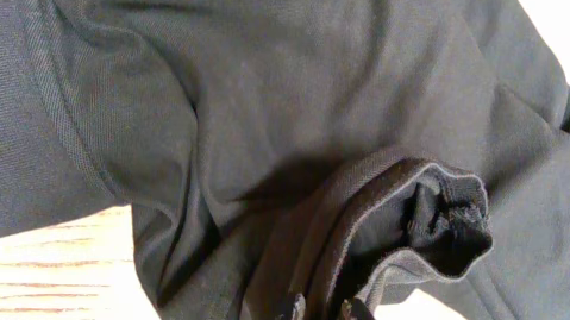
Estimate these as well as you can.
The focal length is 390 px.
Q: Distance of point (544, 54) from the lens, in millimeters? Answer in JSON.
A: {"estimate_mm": 229}
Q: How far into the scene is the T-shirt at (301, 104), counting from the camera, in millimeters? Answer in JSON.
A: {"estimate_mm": 198}
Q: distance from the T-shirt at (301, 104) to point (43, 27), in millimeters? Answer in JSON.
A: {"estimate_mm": 114}
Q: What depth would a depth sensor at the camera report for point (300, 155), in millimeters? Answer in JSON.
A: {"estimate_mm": 199}
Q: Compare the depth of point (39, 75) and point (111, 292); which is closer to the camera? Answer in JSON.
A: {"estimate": "point (39, 75)"}
